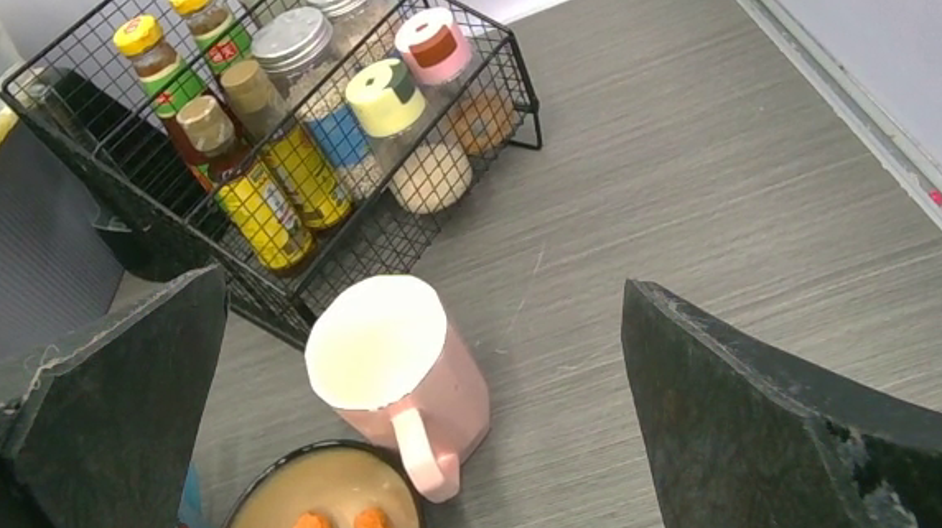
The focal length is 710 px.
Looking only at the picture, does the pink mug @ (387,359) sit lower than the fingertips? Yes.
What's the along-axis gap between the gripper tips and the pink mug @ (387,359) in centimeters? The pink mug @ (387,359): 9.5 centimetres.
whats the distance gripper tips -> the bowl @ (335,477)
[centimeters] 30.1 centimetres, roughly.
